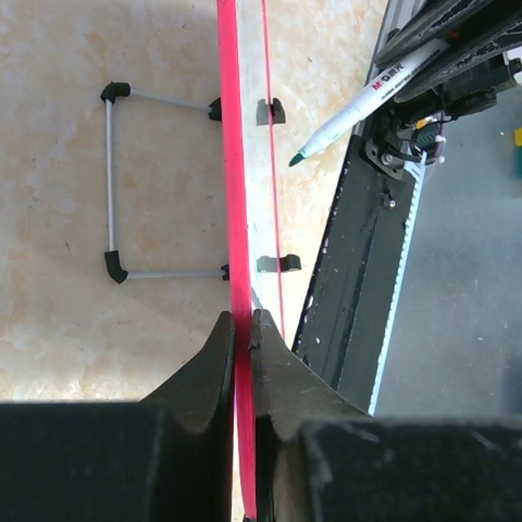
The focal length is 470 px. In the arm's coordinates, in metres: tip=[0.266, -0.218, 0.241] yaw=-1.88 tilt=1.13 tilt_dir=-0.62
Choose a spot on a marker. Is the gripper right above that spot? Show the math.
Marker: pixel (393, 78)
Going straight down, the gripper lands at: (72, 331)
Gap right in the image ≈ 0.063 m
Gap up in the image ≈ 0.099 m
Image right, in the arm's axes = (cos(yaw), sin(yaw)) = (cos(-1.88), sin(-1.88)) = (-0.304, -0.953)
Image up, in the arm's axes = (-sin(yaw), cos(yaw)) = (0.953, -0.304)
Move = gap right * image right + gap up * image up = 0.063 * (-0.304, -0.953) + 0.099 * (0.953, -0.304) = (0.075, -0.090) m
Target = tip + move = (0.266, -0.218) + (0.075, -0.090) = (0.341, -0.308) m
Distance to move = sqrt(0.075^2 + (-0.090)^2) = 0.117 m
Lined up (within 0.02 m)? 0.117 >= 0.02, so no
